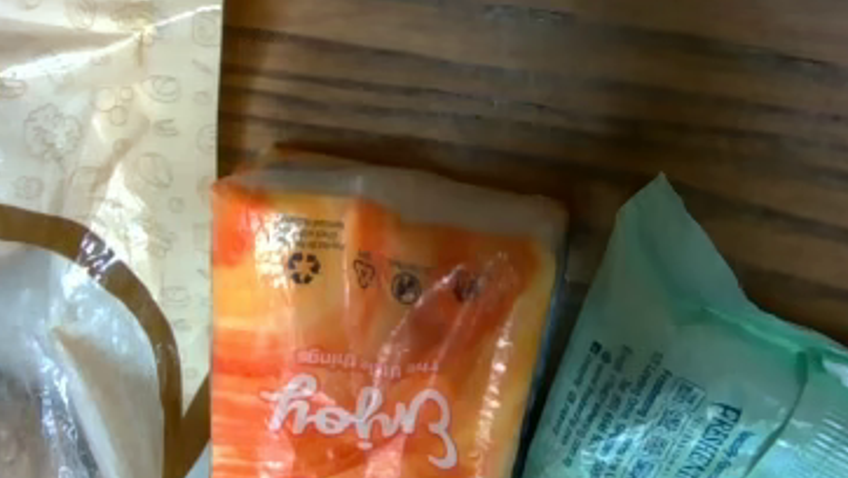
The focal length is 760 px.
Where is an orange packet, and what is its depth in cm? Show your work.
Pixel: (383, 263)
Edge pixels: (214, 362), (521, 427)
Apparent size = √((521 − 214)² + (427 − 362)²) = 314 px
Actual size ≈ 4.9 cm
Depth = focal length × actual size / apparent size = 760 × 4.9 / 314 = 11.9 cm
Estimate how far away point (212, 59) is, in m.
0.116
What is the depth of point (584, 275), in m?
0.129
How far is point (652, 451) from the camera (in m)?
0.109
